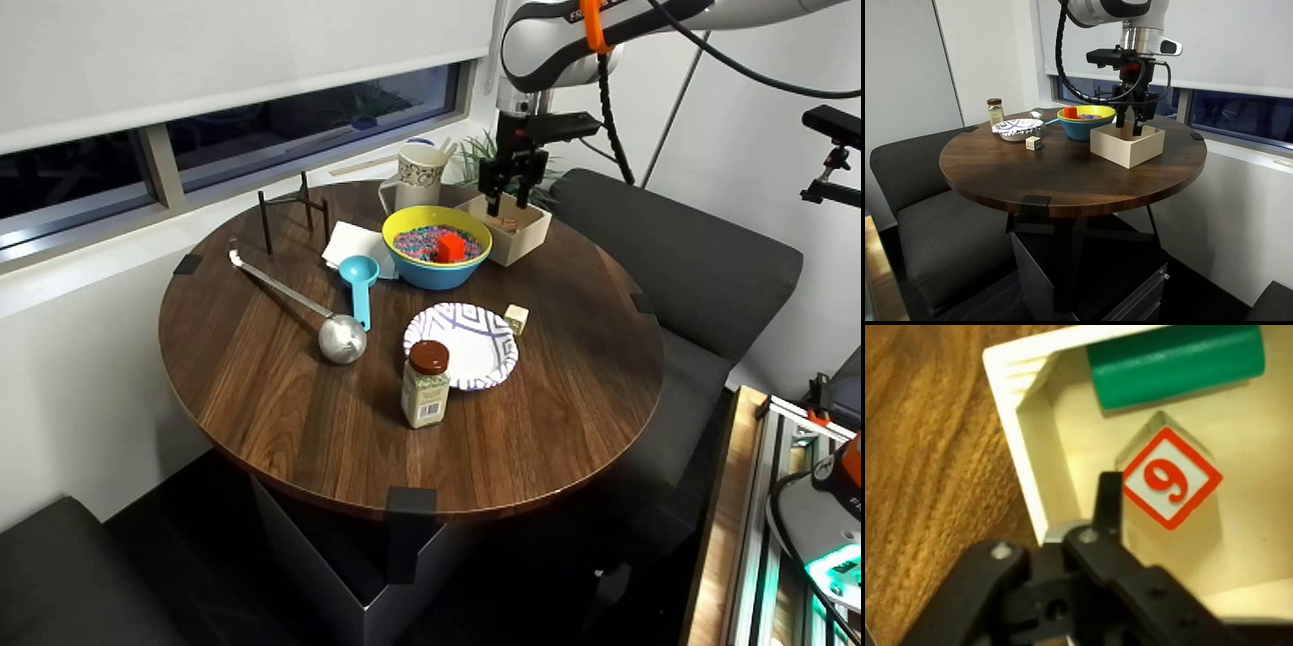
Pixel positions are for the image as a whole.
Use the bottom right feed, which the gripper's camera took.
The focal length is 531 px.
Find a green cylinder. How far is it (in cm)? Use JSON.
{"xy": [1177, 360], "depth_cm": 18.4}
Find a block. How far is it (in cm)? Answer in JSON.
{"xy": [1173, 479], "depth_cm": 19.5}
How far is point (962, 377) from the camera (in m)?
0.21
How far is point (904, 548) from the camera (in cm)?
23.3
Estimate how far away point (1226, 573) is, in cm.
23.7
